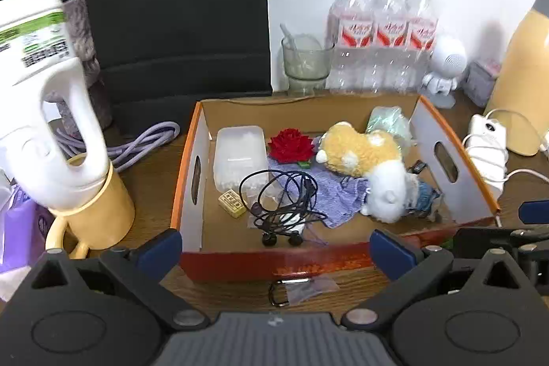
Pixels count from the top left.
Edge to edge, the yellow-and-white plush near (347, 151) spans 2.0 inches.
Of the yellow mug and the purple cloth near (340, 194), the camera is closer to the yellow mug.
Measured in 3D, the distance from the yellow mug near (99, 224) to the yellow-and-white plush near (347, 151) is 11.3 inches.
